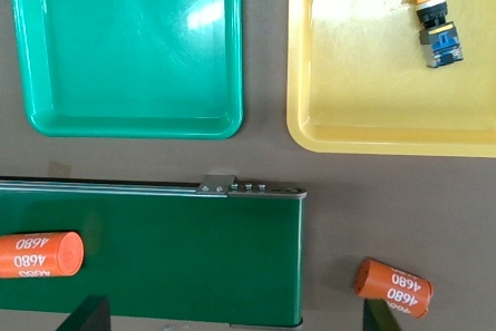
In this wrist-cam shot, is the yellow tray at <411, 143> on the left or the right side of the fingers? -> right
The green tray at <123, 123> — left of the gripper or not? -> yes
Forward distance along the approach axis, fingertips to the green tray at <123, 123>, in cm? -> 34.7 cm
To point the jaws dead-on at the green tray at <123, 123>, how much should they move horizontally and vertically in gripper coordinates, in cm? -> 15.6 cm left, then 5.4 cm up
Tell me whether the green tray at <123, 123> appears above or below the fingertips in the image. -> above
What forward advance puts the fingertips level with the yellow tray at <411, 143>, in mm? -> 305 mm
